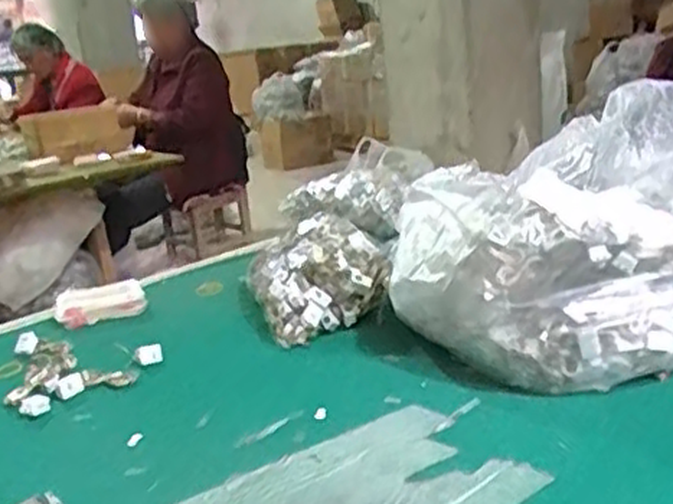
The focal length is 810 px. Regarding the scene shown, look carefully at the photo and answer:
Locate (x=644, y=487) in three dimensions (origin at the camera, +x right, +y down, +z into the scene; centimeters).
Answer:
(22.8, 17.4, 59.6)

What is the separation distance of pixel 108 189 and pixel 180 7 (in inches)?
27.23

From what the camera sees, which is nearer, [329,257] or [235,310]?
[329,257]

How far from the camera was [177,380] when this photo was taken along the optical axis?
85.1cm

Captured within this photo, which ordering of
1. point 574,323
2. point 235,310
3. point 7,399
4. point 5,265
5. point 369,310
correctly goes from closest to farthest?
1. point 574,323
2. point 7,399
3. point 369,310
4. point 235,310
5. point 5,265

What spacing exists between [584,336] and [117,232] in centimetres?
229.4

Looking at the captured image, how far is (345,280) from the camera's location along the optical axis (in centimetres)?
93.8

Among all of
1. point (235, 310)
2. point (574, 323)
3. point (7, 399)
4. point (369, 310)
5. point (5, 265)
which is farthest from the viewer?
point (5, 265)

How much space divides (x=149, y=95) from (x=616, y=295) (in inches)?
90.17

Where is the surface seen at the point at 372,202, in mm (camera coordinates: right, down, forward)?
(55, -76, 1241)

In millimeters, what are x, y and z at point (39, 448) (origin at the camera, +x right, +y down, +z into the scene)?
(-278, 184, 755)

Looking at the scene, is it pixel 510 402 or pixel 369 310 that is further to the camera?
pixel 369 310

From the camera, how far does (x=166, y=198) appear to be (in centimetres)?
282.7

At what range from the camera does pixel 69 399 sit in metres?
0.849

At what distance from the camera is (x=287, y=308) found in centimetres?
92.3

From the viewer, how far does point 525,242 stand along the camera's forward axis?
725 millimetres

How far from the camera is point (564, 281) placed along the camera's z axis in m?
0.724

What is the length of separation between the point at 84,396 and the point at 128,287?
274 mm

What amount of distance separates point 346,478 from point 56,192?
6.242ft

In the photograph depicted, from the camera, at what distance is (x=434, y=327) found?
81.0 centimetres

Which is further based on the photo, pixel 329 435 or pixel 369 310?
pixel 369 310

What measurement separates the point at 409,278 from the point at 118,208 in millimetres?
2006

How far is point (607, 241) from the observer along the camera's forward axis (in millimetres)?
716
